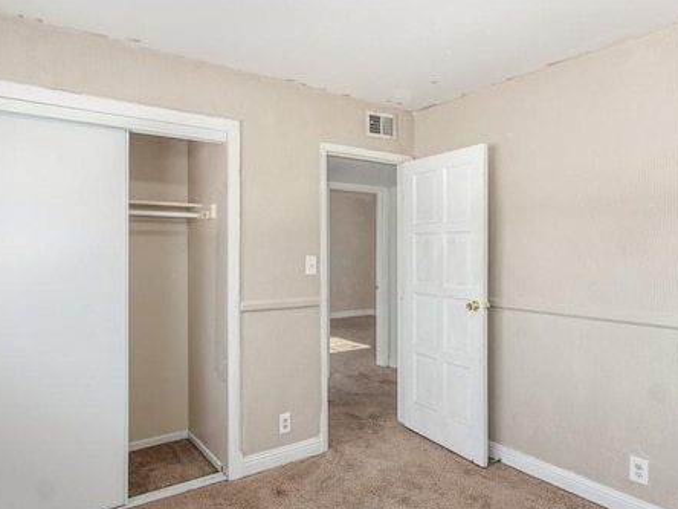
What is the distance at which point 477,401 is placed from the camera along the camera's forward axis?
2.94 m

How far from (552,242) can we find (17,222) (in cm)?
281

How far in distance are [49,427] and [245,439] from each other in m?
1.05

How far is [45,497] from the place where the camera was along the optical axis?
7.04ft

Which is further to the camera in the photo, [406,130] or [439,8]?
[406,130]

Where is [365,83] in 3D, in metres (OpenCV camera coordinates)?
(0.16, -1.08, 2.96)

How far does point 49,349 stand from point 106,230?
0.63m

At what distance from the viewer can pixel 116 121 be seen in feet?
7.51

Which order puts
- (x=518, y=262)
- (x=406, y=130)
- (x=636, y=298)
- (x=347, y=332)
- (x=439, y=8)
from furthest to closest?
(x=347, y=332) > (x=406, y=130) > (x=518, y=262) > (x=636, y=298) > (x=439, y=8)

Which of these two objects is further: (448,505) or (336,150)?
(336,150)

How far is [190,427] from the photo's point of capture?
3280 millimetres

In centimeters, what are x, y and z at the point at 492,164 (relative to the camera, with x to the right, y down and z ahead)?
(99, -59, 310)

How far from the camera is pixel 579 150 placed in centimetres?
265

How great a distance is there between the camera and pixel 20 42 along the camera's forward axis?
2040mm

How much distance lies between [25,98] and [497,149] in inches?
105

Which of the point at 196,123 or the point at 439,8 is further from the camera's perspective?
the point at 196,123

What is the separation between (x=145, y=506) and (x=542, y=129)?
9.97ft

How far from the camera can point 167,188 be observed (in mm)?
3162

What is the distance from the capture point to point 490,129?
10.2 ft

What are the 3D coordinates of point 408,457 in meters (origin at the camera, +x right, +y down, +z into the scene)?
(0.44, 1.30, 3.04)

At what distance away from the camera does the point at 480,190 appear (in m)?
2.92

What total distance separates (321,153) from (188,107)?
0.91 meters

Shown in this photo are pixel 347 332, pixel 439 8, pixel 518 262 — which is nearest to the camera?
pixel 439 8
